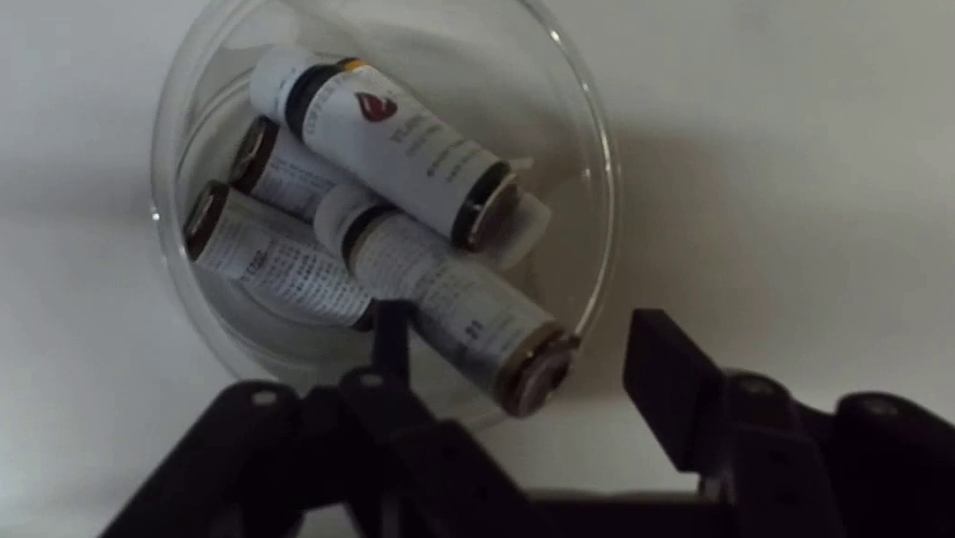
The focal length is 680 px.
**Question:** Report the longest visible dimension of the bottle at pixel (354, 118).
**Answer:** 8.1 cm

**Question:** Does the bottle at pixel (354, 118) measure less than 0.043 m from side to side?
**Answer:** Yes

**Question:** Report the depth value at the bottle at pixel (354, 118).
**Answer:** 17.9 cm

